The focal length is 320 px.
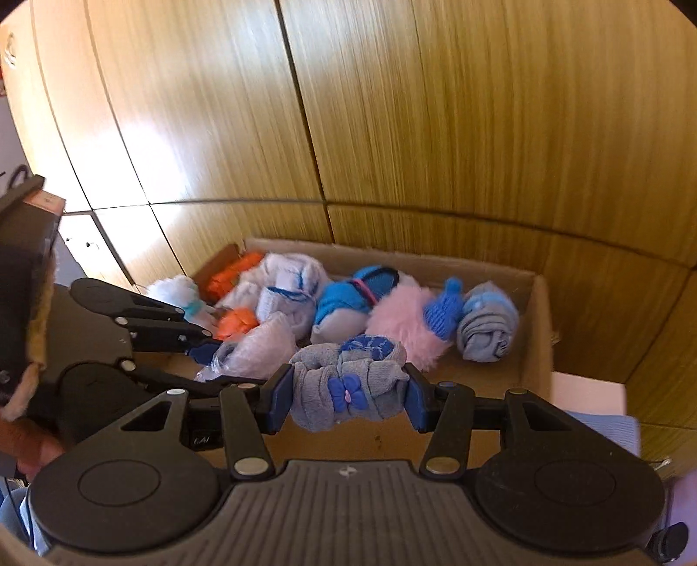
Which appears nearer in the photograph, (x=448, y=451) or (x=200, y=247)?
(x=448, y=451)

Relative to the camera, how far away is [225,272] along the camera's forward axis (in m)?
0.289

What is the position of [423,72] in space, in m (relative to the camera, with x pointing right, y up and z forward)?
(0.048, 0.138, 0.160)

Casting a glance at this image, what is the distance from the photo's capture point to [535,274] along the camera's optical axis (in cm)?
21.2

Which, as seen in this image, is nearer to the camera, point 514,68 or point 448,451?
point 448,451

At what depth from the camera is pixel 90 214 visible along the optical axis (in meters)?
0.552

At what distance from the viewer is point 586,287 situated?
198mm

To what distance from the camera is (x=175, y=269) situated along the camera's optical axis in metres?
0.486

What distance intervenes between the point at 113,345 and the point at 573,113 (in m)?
0.265

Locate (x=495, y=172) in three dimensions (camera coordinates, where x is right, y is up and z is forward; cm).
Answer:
(9.8, 8.2, 18.3)

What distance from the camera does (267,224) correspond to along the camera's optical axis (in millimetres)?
315

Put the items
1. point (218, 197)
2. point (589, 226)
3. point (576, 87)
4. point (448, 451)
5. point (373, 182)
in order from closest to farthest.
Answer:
1. point (448, 451)
2. point (576, 87)
3. point (589, 226)
4. point (373, 182)
5. point (218, 197)

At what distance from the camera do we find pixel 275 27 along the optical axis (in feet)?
0.556

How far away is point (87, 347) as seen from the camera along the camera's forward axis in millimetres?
105

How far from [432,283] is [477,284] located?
0.036m

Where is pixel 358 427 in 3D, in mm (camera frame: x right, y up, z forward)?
(9, -79, 190)

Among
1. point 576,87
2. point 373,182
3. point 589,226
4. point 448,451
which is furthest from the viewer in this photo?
point 373,182

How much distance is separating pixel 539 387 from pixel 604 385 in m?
0.082

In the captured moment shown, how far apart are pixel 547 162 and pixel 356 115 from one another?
0.132 meters

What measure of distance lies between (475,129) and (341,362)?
0.160m

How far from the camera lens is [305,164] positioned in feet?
0.810

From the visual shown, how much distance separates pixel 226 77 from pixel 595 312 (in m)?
0.359

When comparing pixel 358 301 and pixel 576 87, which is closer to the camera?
pixel 576 87
